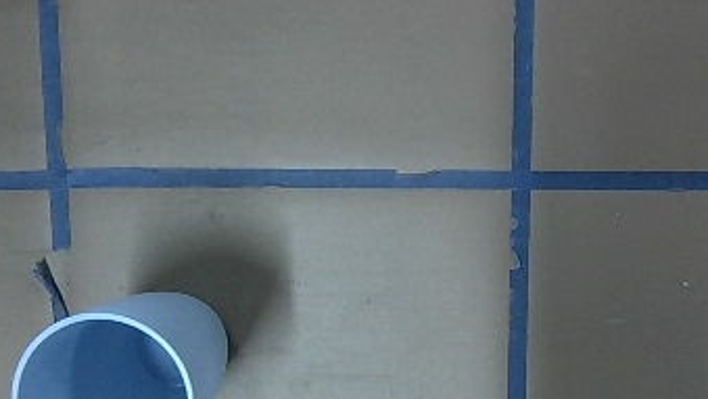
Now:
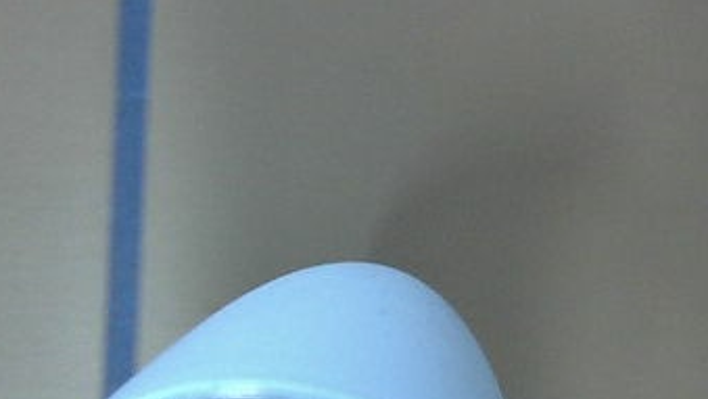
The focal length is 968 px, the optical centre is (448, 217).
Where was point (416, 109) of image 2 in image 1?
out of view
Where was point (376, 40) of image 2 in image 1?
out of view
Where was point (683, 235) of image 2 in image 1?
out of view
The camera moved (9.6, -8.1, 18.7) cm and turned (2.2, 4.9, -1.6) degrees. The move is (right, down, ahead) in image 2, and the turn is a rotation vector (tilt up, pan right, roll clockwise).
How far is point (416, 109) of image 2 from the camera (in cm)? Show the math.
Same point in image 1: out of view, so can't triangulate
Estimated depth ≈ 30.2 cm
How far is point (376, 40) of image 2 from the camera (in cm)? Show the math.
Same point in image 1: out of view, so can't triangulate
Estimated depth ≈ 29.9 cm
